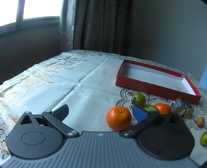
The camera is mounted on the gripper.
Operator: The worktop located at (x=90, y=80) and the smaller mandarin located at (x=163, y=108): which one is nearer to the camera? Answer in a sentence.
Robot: It's the smaller mandarin.
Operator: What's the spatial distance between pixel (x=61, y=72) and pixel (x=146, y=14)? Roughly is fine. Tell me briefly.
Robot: Straight line: 125 cm.
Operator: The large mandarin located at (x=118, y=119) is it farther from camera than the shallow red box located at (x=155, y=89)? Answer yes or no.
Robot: No.
